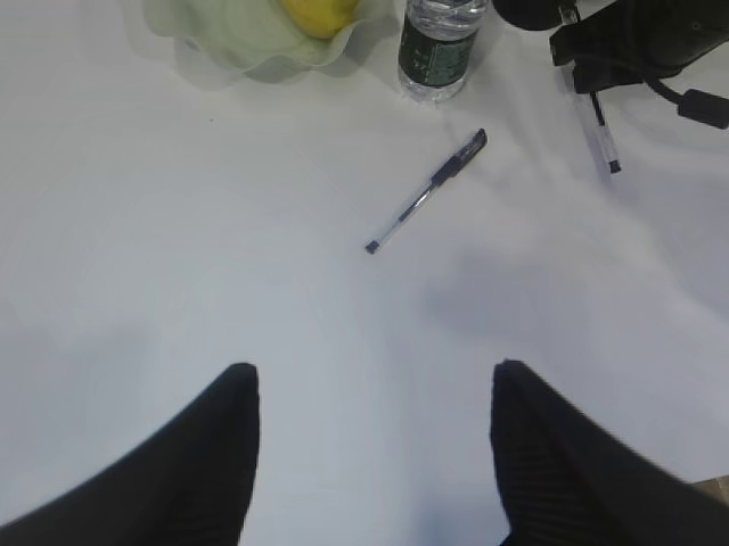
1. Calculate the tool-frame translation, excluding approach, that aligns the gripper with the bottle.
[A] 52 mm to the right, then 80 mm down [B] 52 mm to the left, then 80 mm up [C] 52 mm to the left, then 80 mm down [D] 52 mm to the right, then 80 mm up
[D]
2. Which side of the fingers is the pen at pixel (x=459, y=159) on, and how far over?
[A] 75 mm to the left [B] 75 mm to the right
[B]
3. What is the forward (approach-axis) distance from the jaw tips to the pen at pixel (x=459, y=159)?
[A] 369 mm [B] 721 mm [C] 1410 mm
[A]
4. Estimate the distance from the camera to the bottle.
[A] 204 mm [B] 415 mm
[B]
